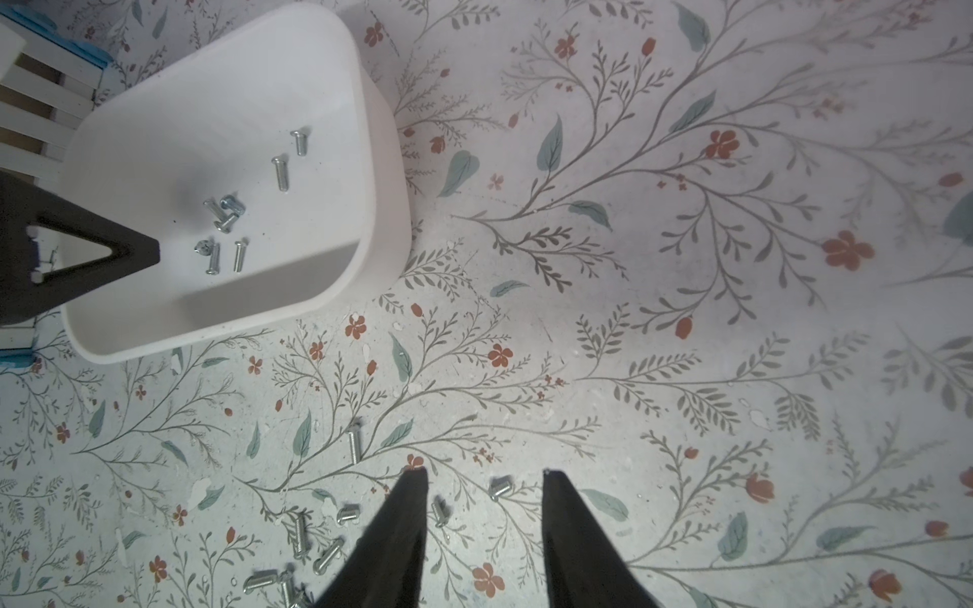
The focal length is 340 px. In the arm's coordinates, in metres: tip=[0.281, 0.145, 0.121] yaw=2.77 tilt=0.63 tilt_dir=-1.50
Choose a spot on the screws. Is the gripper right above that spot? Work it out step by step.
Screws: pixel (300, 531)
Going straight down, the gripper lands at: (540, 409)
Gap right in the image ≈ -0.166 m
Gap up in the image ≈ -0.087 m
Image right, in the arm's axes = (cos(yaw), sin(yaw)) = (cos(2.77), sin(2.77)) = (-0.932, 0.363)
Image up, in the arm's axes = (-sin(yaw), cos(yaw)) = (-0.363, -0.932)
Move = gap right × image right + gap up × image up = -0.166 × (-0.932, 0.363) + (-0.087) × (-0.363, -0.932) = (0.186, 0.021) m
Target = tip + move = (0.281, 0.145) + (0.186, 0.021) = (0.467, 0.166) m
Distance to move = √(0.186² + 0.021²) = 0.187 m
Lined up (within 0.02 m)? 0.187 ≥ 0.02, so no
